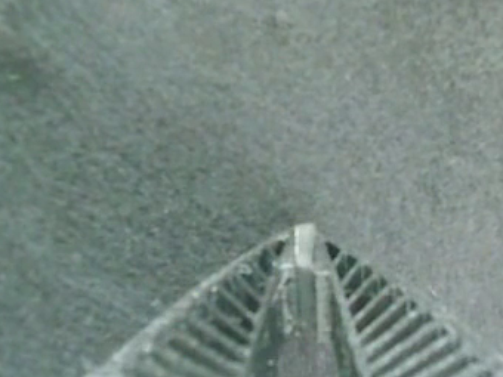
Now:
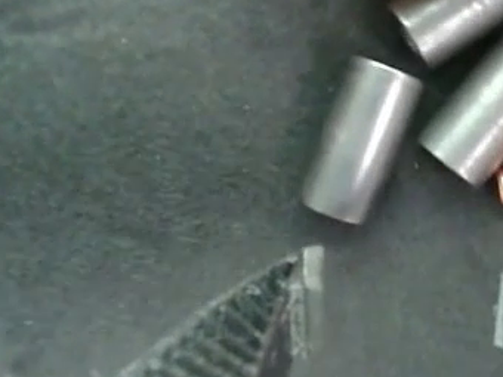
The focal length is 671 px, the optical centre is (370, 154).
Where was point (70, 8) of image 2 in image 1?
out of view
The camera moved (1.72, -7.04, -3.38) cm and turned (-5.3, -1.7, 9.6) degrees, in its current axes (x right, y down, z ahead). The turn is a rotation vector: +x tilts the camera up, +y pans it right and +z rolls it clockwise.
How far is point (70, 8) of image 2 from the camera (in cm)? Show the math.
Same point in image 1: out of view, so can't triangulate
Depth by eye ≈ 15.0 cm
